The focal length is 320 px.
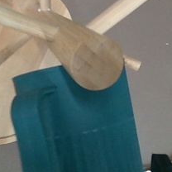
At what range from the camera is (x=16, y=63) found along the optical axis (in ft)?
1.35

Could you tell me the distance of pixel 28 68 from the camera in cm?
41.6

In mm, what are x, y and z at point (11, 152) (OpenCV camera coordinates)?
(-104, 92, 457)

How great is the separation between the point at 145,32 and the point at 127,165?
0.29 meters

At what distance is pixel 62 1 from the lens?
1.346 feet

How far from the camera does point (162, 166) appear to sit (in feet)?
0.46

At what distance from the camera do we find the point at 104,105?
0.630 ft

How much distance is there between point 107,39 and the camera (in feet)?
0.45

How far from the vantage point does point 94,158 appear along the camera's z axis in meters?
0.19

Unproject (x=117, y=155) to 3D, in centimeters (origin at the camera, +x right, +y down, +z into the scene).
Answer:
(1.9, 4.1, 19.5)

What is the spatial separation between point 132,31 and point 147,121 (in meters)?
0.14

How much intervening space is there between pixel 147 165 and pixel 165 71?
0.15 meters

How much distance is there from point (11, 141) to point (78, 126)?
10.76 inches

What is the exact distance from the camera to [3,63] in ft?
1.33

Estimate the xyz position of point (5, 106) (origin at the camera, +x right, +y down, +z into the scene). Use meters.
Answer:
(-0.106, 0.026, 0.425)

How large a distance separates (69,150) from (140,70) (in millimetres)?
302

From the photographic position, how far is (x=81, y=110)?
0.625 ft
